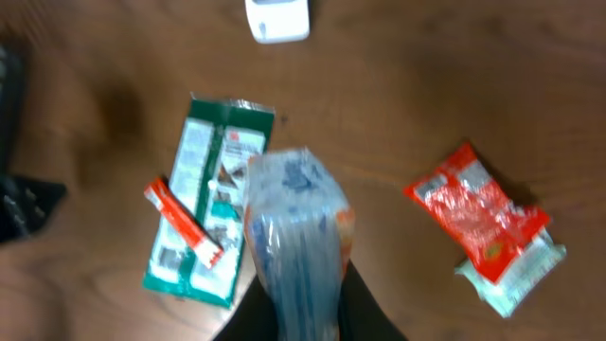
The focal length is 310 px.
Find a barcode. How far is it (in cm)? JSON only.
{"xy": [426, 188], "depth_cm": 42.4}
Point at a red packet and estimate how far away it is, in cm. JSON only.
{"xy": [493, 226], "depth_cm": 38.8}
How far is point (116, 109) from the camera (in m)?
0.51
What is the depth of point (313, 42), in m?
0.49
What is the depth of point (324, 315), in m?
0.07
